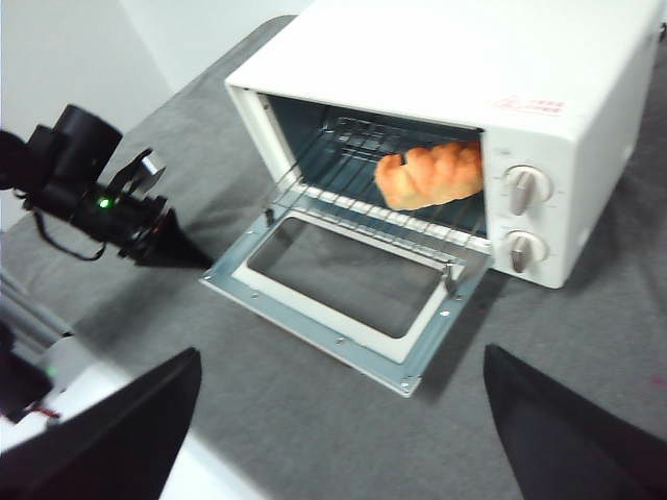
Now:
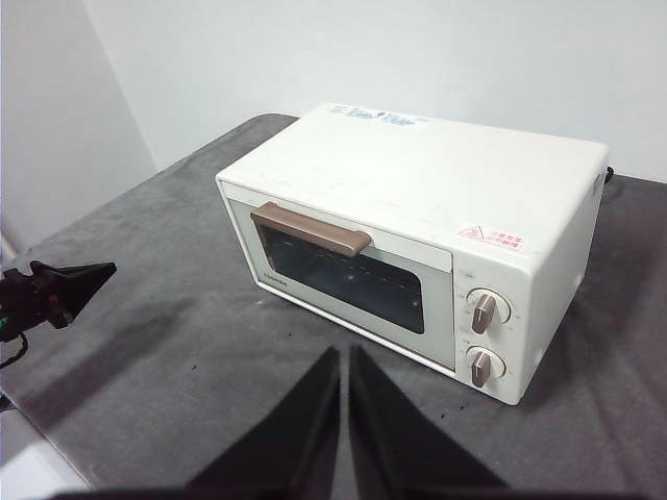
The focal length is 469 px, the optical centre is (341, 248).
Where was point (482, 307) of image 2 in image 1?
[520, 186]
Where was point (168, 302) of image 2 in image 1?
[200, 223]
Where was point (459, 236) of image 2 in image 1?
[492, 110]
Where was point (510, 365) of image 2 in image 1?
[552, 246]
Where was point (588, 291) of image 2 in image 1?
[638, 165]
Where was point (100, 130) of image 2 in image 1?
[111, 61]
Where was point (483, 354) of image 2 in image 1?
[522, 238]
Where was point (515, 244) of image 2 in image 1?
[556, 109]
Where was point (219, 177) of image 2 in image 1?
[229, 82]
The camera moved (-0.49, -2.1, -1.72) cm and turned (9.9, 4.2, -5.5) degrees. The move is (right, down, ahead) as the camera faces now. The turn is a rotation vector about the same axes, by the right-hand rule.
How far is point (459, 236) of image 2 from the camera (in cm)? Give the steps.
In image 1: (492, 110)
Lens distortion: small
With the camera's turn undone = (492, 110) rotated by (-9.9, -4.2, 5.5) degrees = (459, 209)
Parallax in y = 209 − 236 = -27 px
Pixels from centre = 209 − 248 = -39 px
Depth = (focal length × move down − pixels from centre × move ahead) ÷ parallax = (469 × (-2.1) − (-39) × (-1.72)) ÷ (-27) = (-984.9 − 67.08) ÷ (-27) = -1051.98 ÷ (-27) = 39.0 cm
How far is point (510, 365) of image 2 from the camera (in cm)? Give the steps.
In image 1: (552, 246)
Lens distortion: small
With the camera's turn undone = (552, 246) rotated by (-9.9, -4.2, 5.5) degrees = (511, 345)
Parallax in y = 345 − 365 = -20 px
Pixels from centre = 345 − 248 = 97 px
Depth = (focal length × move down − pixels from centre × move ahead) ÷ parallax = (469 × (-2.1) − 97 × (-1.72)) ÷ (-20) = (-984.9 − (-166.84)) ÷ (-20) = -818.06 ÷ (-20) = 40.9 cm
